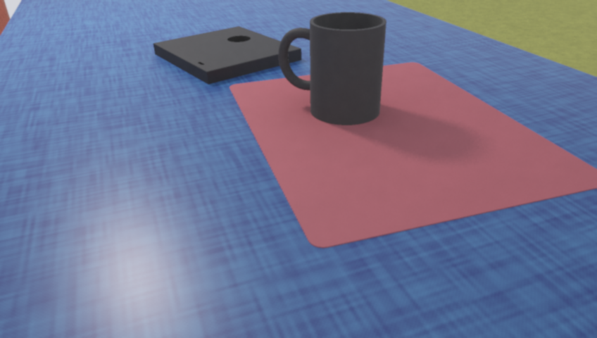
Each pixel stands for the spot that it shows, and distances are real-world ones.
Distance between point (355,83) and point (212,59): 225 millimetres
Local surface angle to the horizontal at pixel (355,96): 90 degrees
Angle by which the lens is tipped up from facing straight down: 59 degrees
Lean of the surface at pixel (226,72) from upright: 0 degrees
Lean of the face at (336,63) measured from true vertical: 0 degrees
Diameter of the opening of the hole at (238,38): 32 millimetres
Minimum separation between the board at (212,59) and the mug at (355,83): 98 millimetres
